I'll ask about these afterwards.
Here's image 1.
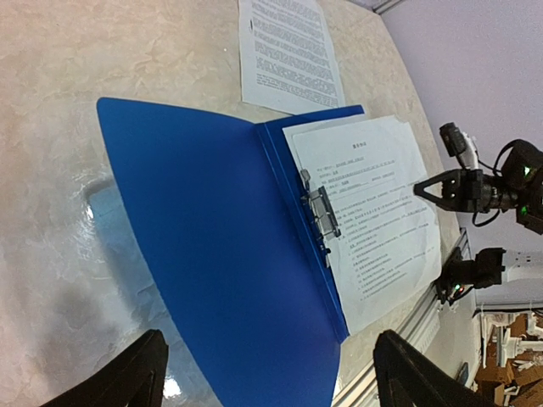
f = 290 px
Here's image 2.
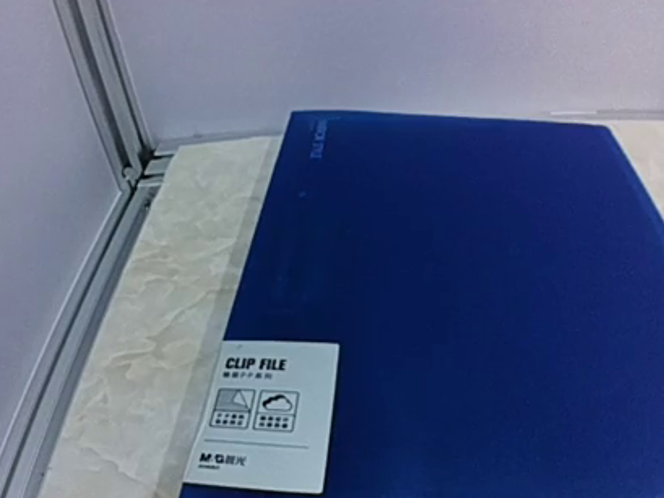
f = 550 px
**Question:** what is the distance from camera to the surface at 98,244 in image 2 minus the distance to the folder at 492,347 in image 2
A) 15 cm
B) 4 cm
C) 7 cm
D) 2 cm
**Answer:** A

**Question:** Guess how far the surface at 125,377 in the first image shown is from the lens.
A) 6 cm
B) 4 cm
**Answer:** A

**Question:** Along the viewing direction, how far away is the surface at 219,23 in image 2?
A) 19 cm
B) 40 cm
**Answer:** B

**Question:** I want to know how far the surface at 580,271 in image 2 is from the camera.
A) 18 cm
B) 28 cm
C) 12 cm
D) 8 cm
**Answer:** B

